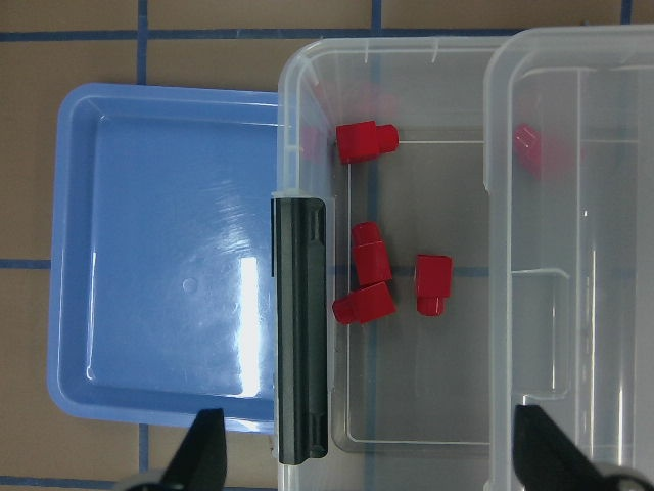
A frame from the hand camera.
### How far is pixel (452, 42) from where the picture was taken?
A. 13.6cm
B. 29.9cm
B

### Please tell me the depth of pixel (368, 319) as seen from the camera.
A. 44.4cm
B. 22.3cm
A

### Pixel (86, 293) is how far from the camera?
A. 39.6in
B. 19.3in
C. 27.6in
B

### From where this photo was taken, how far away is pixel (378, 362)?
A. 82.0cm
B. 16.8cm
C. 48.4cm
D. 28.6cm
C

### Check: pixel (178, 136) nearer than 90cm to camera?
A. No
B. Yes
B

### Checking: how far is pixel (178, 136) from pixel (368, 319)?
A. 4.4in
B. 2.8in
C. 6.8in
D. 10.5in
D

